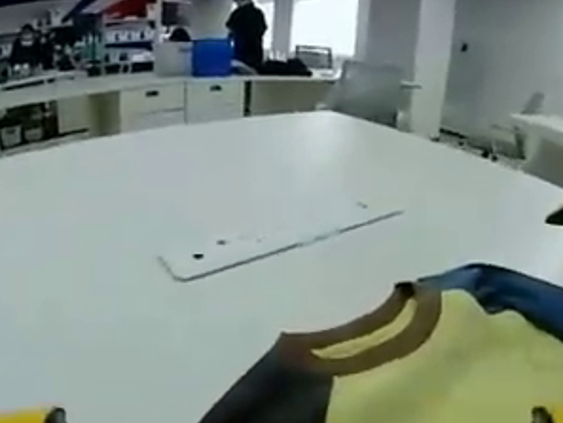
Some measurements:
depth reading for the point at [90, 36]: 16.0 feet
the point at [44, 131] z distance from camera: 12.7 feet
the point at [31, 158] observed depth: 2.3 feet
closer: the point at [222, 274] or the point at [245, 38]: The point at [222, 274]
